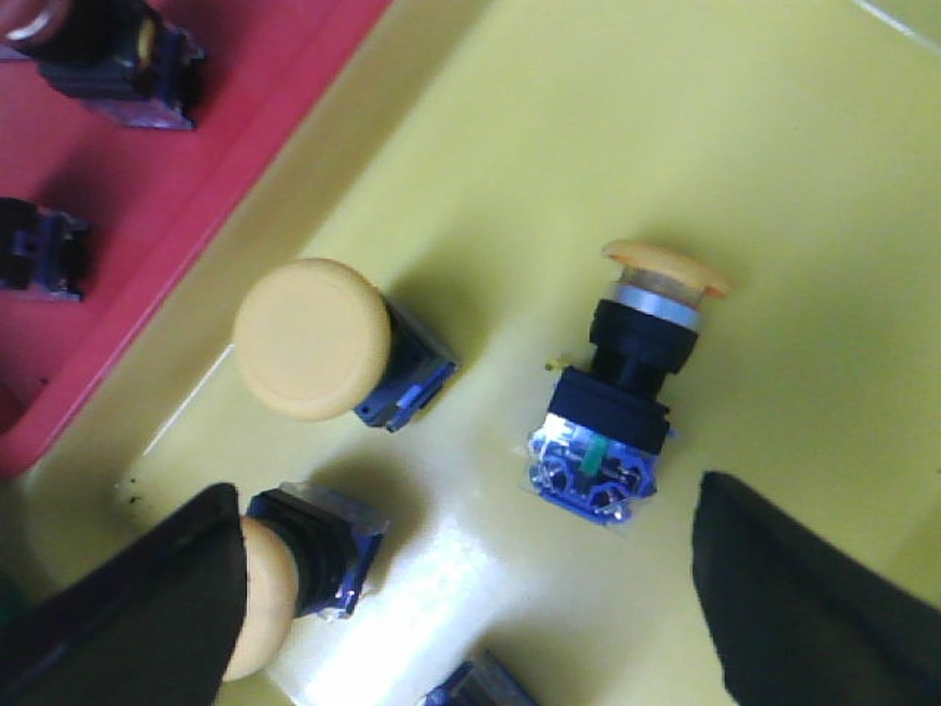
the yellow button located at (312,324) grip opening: 0.037 metres
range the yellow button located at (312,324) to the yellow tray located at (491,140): 0.108 metres
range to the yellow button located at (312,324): 0.166 metres
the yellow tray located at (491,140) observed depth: 0.243 metres
